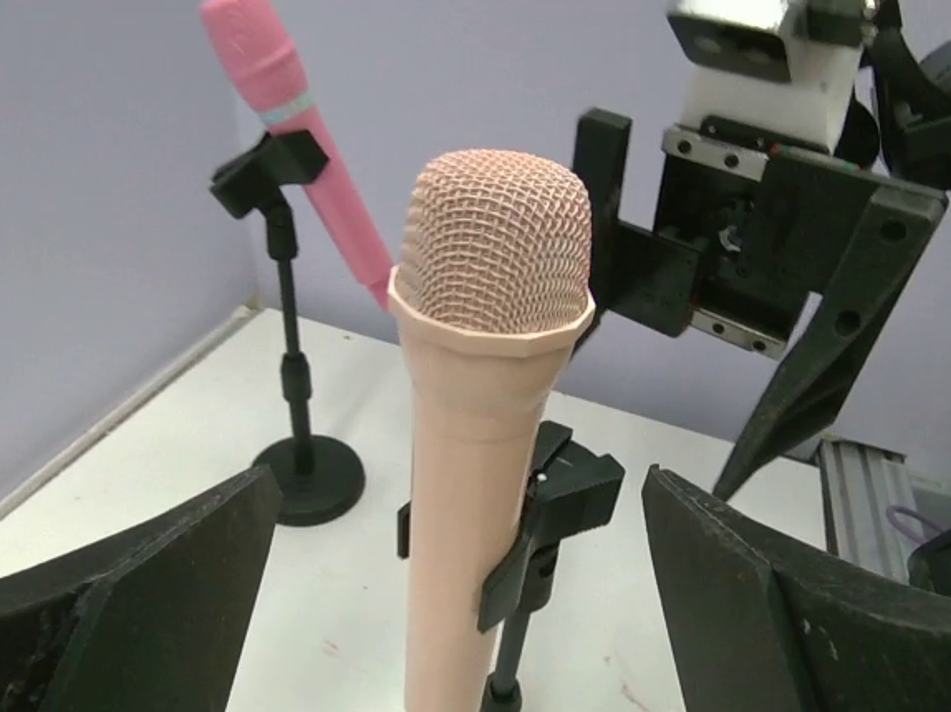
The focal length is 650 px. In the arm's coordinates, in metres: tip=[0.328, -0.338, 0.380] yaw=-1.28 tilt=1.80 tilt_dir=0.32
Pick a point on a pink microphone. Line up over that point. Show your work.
Pink microphone: pixel (252, 42)
Where the gripper would land: below the image
Gap right in the image ≈ -0.135 m
Gap up in the image ≈ 0.314 m
Image right, in the arm's axes = (cos(yaw), sin(yaw)) = (cos(-1.28), sin(-1.28)) = (0.287, -0.958)
Image up, in the arm's axes = (-sin(yaw), cos(yaw)) = (0.958, 0.287)
Move = gap right × image right + gap up × image up = -0.135 × (0.287, -0.958) + 0.314 × (0.958, 0.287) = (0.262, 0.219) m
Goal = tip + move = (0.328, -0.338) + (0.262, 0.219) = (0.590, -0.119) m
Length of the move = √(0.262² + 0.219²) = 0.341 m
Lined up already (within 0.02 m)? 0.341 ≥ 0.02, so no
